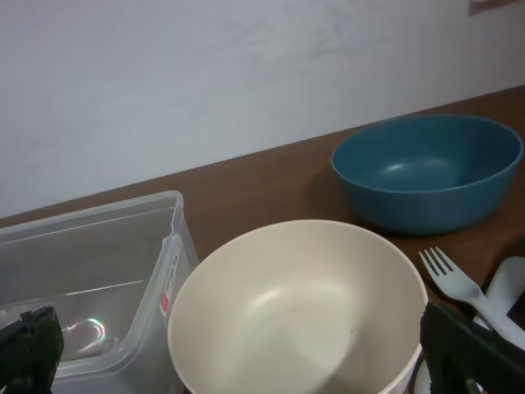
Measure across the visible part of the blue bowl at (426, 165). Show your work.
Actual span ≈ 16.0 cm
Opposite edges: (339, 175), (512, 175)
Span in pixels = 512 - 339 = 173 px
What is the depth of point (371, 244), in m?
0.27
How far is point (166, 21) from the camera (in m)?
0.55
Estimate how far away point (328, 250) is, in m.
0.30
